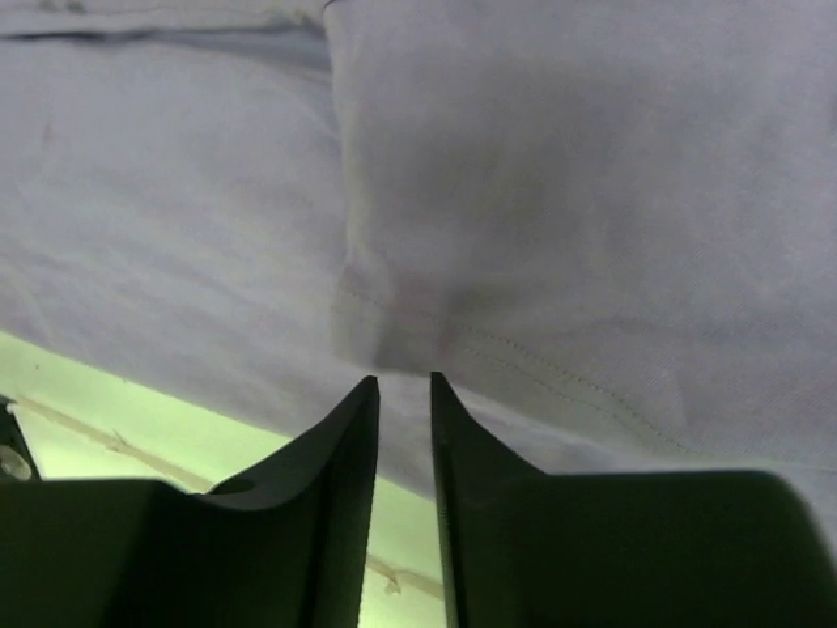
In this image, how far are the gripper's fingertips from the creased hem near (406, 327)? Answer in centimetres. Roughly 2.2 cm.
